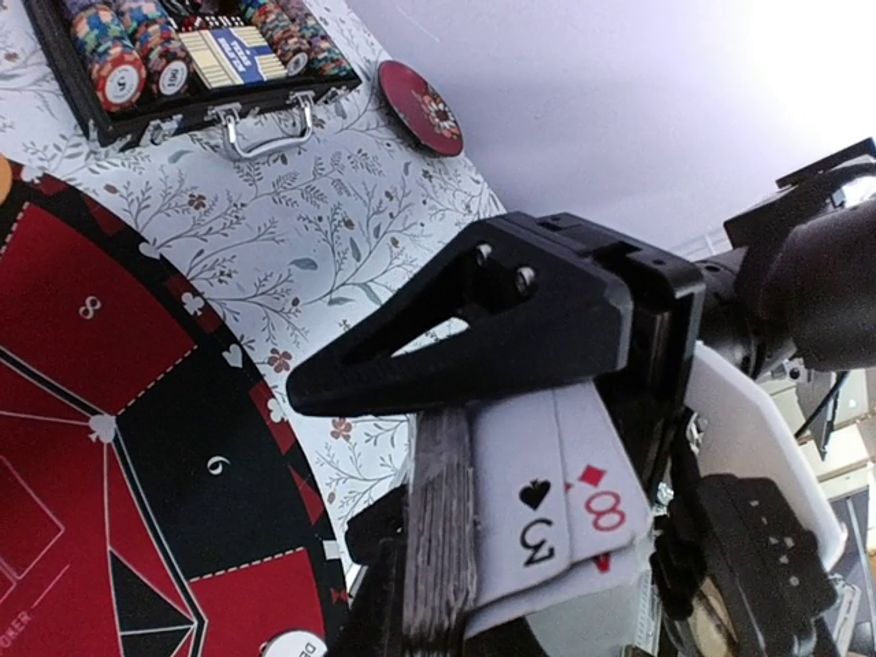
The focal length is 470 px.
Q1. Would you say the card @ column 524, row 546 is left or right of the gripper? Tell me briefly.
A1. Right, as far as I can tell.

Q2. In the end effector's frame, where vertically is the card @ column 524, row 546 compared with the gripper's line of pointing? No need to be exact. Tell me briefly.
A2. 23 millimeters up in the wrist view.

